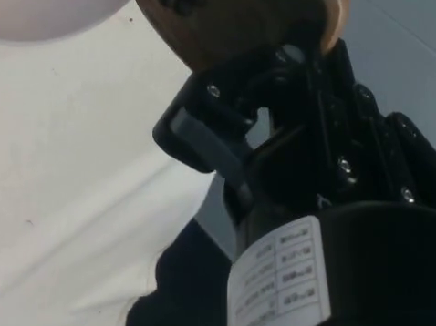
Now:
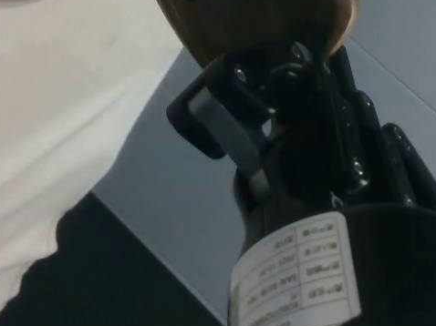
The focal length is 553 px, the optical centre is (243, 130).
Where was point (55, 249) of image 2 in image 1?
[155, 288]
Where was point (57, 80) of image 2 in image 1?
[131, 120]
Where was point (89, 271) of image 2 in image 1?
[204, 314]
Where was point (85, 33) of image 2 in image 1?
[152, 75]
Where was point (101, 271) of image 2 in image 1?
[216, 314]
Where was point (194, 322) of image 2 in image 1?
out of view
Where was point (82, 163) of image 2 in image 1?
[171, 202]
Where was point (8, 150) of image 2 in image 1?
[91, 187]
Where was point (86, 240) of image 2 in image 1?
[201, 282]
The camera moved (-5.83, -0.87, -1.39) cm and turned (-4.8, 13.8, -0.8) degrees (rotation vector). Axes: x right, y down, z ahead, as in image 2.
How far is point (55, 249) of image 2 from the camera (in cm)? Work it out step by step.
Match in image 1: (155, 288)
Lens distortion: small
With the camera's turn undone = (155, 288) rotated by (4.8, -13.8, 0.8) degrees = (11, 246)
Disparity in x = 11 - 55 = -44 px
Pixels from centre = 11 - 243 = -232 px
Depth = (focal length · move right - pixels from centre · move ahead) / disparity = (553 · (-5.83) - (-232) · (-1.39)) / (-44) = (-3223.99 - 322.48) / (-44) = -3546.47 / (-44) = 80.6 cm
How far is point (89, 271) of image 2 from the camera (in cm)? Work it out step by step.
Match in image 1: (204, 314)
Lens distortion: small
With the camera's turn undone = (204, 314) rotated by (4.8, -13.8, 0.8) degrees = (65, 270)
Disparity in x = 65 - 89 = -24 px
Pixels from centre = 65 - 243 = -178 px
Depth = (focal length · move right - pixels from centre · move ahead) / disparity = (553 · (-5.83) - (-178) · (-1.39)) / (-24) = (-3223.99 - 247.42) / (-24) = -3471.41 / (-24) = 144.6 cm
